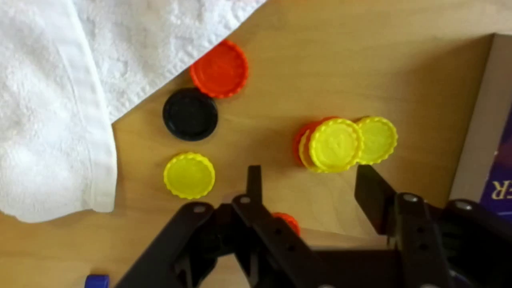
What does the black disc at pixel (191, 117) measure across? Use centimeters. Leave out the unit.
3.1
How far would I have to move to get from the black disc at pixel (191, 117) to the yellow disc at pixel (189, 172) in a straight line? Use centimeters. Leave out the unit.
3.7
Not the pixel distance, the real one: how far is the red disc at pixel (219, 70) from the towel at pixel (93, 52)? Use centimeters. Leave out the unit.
6.5
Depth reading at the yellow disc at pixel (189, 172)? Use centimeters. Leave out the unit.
18.6
